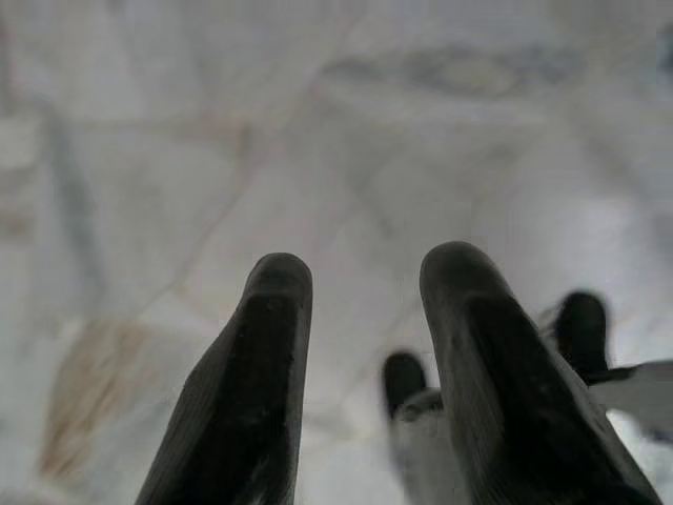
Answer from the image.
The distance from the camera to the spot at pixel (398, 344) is 25.0 inches.
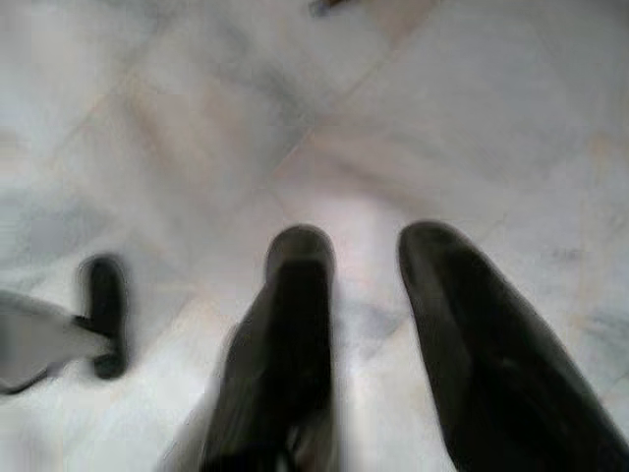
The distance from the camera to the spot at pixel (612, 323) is 22.9 inches.
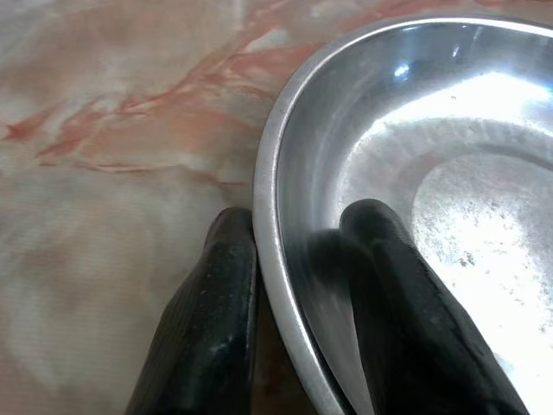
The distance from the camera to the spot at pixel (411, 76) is 5.9 inches.
